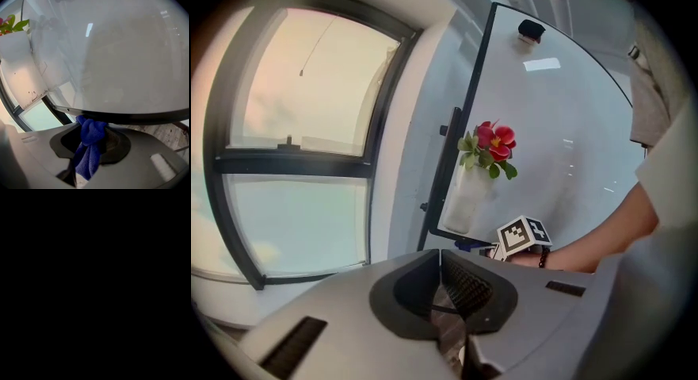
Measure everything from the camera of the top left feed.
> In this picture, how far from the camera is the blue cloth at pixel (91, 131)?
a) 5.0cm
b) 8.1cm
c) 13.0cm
b
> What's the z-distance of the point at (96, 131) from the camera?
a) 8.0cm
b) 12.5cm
a
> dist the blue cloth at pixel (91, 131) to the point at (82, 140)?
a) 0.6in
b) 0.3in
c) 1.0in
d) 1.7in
c
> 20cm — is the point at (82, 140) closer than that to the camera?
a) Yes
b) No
a
